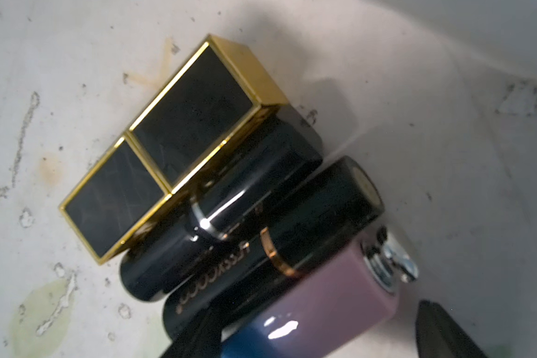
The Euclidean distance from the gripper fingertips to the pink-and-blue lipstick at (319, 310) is 0.8 centimeters.
